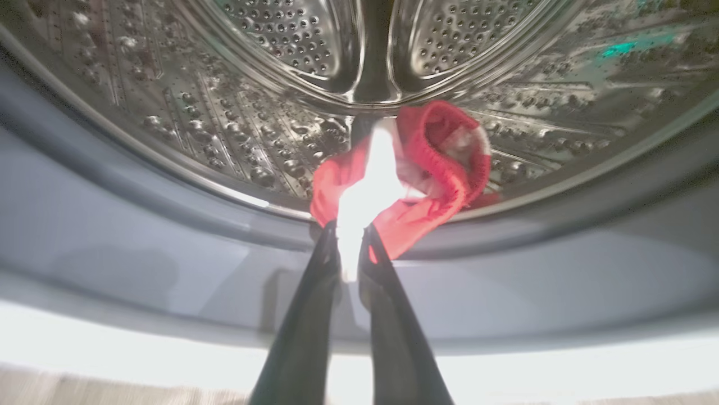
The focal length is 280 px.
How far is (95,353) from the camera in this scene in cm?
16.8

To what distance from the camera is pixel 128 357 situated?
0.579 ft

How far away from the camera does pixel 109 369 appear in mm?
174

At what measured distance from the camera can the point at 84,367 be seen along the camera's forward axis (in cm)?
16.8

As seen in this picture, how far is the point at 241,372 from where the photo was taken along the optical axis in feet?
0.682

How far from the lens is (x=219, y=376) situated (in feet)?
0.650

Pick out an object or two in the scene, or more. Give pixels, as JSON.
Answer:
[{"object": "clothes", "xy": [440, 169]}]
